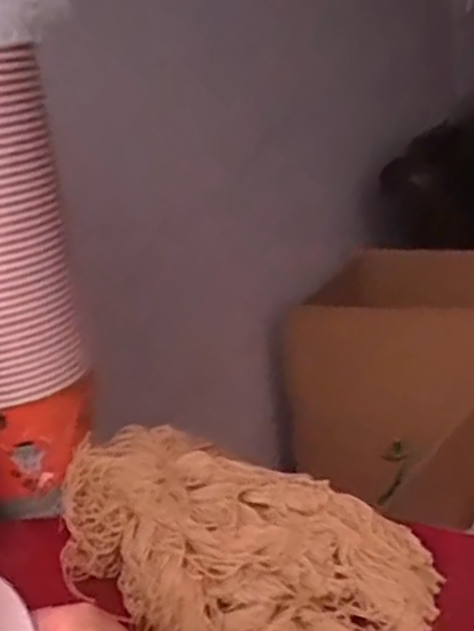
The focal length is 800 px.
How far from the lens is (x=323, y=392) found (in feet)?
6.301

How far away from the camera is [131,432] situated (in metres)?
0.760

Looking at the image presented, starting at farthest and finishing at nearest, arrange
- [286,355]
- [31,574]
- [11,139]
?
[286,355] → [31,574] → [11,139]

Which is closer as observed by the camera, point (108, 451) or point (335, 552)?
point (335, 552)

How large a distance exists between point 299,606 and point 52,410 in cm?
31.1

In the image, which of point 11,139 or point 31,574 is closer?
point 11,139

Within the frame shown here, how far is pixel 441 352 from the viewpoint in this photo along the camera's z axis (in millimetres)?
1632

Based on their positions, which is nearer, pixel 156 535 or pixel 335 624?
pixel 335 624

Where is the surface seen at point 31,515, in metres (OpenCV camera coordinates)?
(-0.204, 0.199, 0.776)

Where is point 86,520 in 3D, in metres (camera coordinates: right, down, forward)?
(-0.129, 0.177, 0.673)

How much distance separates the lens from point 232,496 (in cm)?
63.8

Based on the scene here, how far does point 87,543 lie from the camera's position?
2.172ft

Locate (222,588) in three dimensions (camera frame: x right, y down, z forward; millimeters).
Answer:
(-11, 199, 566)

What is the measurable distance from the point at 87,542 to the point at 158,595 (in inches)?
4.61

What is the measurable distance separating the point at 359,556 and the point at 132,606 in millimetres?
179

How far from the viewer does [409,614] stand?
579mm

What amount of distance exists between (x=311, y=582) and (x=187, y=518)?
108 millimetres

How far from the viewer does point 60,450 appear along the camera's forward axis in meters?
0.758

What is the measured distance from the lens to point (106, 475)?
2.243 feet

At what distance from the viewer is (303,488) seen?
2.107 ft

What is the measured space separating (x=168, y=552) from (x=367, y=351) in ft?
3.980

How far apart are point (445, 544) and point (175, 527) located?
227mm

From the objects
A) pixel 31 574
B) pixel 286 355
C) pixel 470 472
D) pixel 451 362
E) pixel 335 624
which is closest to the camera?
pixel 335 624
